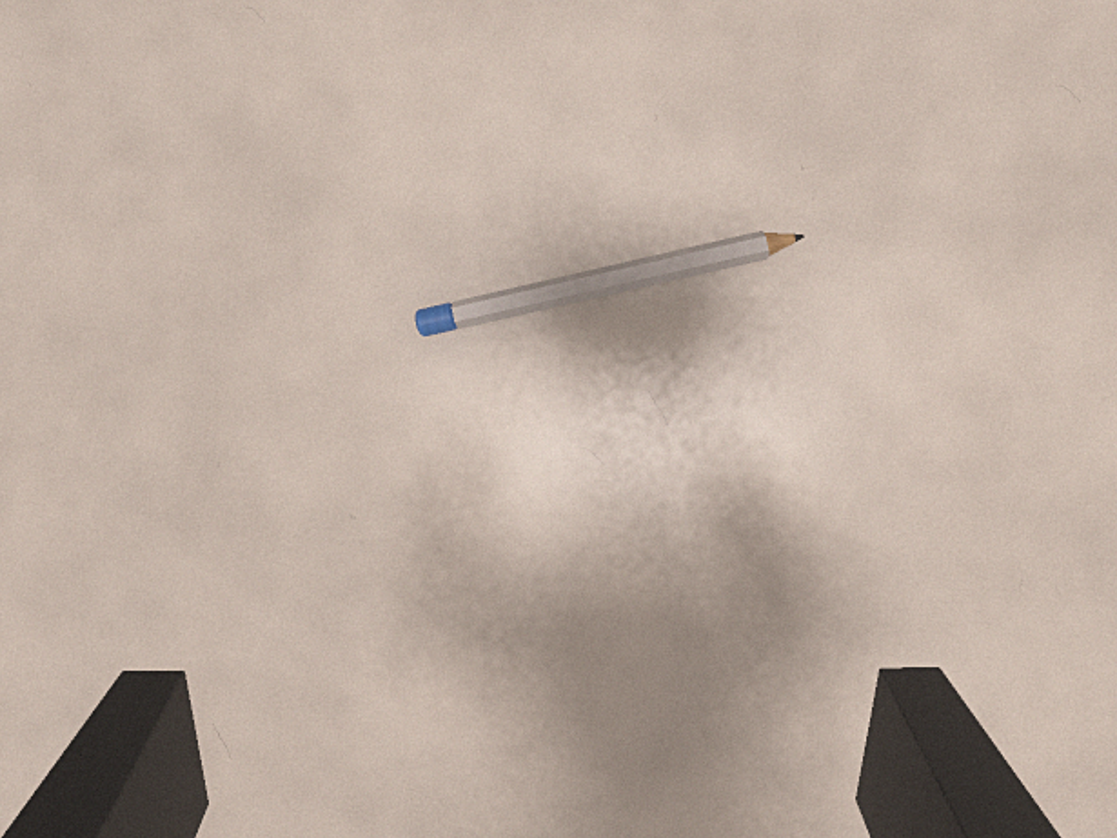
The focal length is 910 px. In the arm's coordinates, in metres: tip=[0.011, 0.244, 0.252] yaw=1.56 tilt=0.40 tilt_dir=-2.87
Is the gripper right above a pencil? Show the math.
Pencil: at (602, 282)
Going straight down, the gripper lands at: (603, 483)
Offset right in the image ≈ -0.001 m
Offset up in the image ≈ 0.063 m
Image right, in the arm's axes = (cos(yaw), sin(yaw)) = (cos(1.56), sin(1.56)) = (0.011, 1.000)
Image up, in the arm's axes = (-sin(yaw), cos(yaw)) = (-1.000, 0.011)
Move = offset right * image right + offset up * image up = -0.001 * (0.011, 1.000) + 0.063 * (-1.000, 0.011) = (-0.063, 0.000) m
Goal = tip + move = (0.011, 0.244) + (-0.063, 0.000) = (-0.052, 0.244) m
Length of the move = sqrt((-0.063)^2 + 0.000^2) = 0.063 m
Lined up (within 0.02 m)? 0.063 >= 0.02, so no
